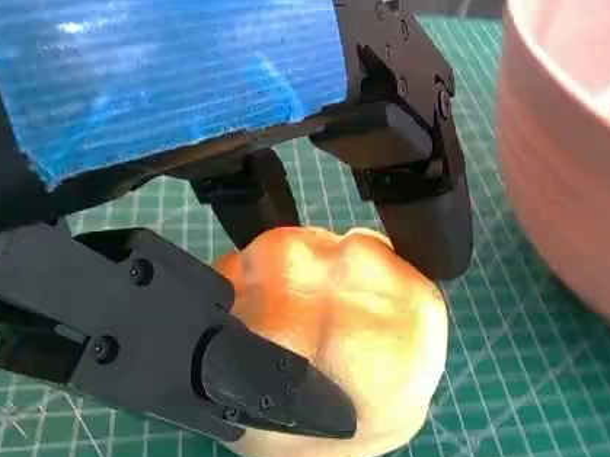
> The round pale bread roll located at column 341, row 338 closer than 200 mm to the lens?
yes
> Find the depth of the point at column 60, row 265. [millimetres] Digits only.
77
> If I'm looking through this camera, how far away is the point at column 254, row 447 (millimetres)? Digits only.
141
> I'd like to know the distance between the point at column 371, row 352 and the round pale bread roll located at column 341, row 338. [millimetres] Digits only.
7
